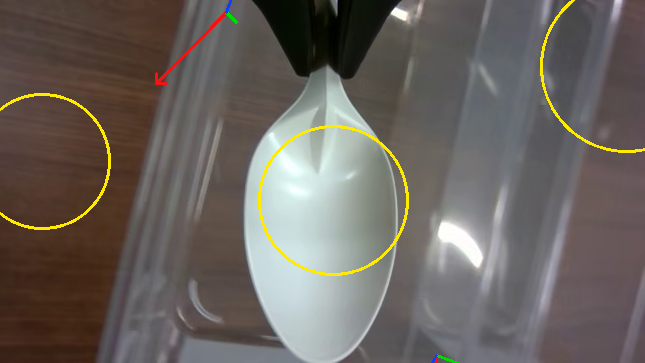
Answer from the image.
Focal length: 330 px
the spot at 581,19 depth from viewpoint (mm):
267
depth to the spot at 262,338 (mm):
203
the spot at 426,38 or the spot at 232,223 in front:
spot at 232,223
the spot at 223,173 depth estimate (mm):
197
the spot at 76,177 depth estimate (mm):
176
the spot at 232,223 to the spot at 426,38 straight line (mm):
182
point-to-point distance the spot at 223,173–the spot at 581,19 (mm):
309
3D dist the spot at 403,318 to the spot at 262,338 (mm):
99
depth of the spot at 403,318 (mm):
232
